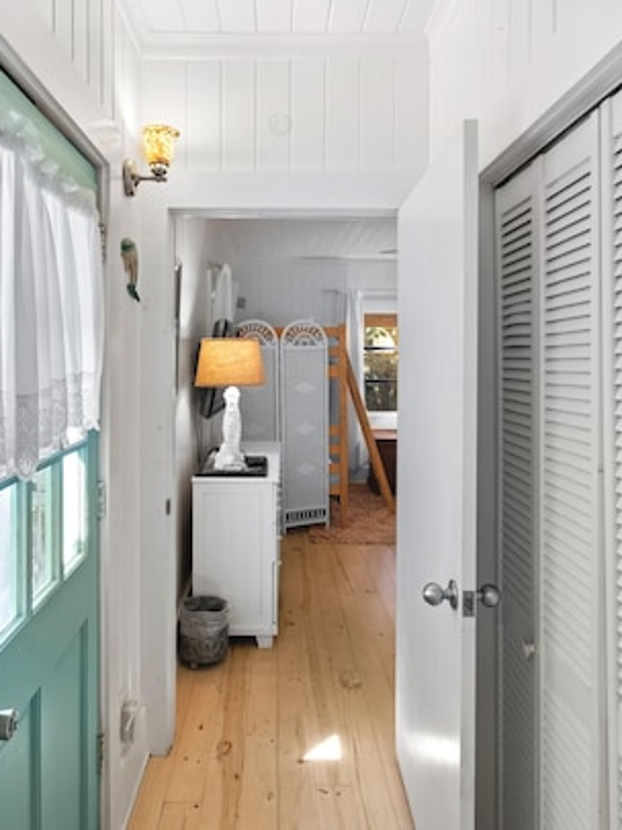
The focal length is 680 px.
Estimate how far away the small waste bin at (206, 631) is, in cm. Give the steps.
Edge pixels: (203, 595), (203, 667)
Real size ≈ 33.7 cm
Apparent size = 667 - 595 = 72 px
Distance from the camera = focal length · real size / apparent size = 680 · 33.7 / 72 = 318.3 cm
